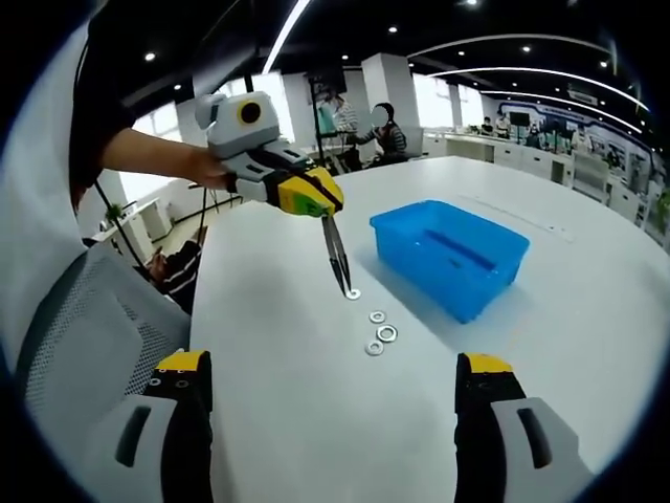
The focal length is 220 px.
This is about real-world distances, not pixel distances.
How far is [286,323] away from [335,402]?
10.1cm

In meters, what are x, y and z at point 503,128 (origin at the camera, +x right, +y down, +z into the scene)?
(3.838, -2.933, 3.343)

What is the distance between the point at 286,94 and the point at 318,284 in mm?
4614

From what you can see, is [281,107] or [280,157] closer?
[280,157]

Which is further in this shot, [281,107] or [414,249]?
[281,107]

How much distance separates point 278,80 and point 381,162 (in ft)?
10.56

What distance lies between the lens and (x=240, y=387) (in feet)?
0.50

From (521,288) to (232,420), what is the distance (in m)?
0.32

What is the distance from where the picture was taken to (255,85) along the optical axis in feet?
10.23

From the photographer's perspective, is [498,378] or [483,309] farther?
[483,309]

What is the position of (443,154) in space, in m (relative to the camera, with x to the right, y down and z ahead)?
(1.510, -1.427, 2.617)

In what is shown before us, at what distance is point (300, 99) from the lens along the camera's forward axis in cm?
358.3

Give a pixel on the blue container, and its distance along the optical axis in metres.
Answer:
(450, 252), 0.268 metres

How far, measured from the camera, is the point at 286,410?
13.3cm

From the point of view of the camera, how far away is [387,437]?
106 millimetres

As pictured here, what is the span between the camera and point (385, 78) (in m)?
3.10

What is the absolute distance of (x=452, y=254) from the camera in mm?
264

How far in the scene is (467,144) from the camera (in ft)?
8.12
